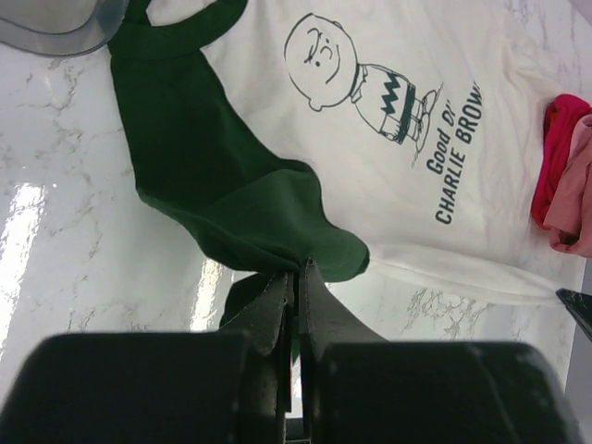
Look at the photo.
<question>Distance from camera to the spot at pixel x=413, y=202: does it exceed 80 cm?</question>
<answer>No</answer>
<question>Is the spot at pixel x=249, y=133 more in the foreground than the spot at pixel x=499, y=305?</question>
<answer>Yes</answer>
<question>What's the z-distance of the spot at pixel x=386, y=199 from the camera? I need it in centimetres. Digits only.</question>
<answer>43.4</answer>
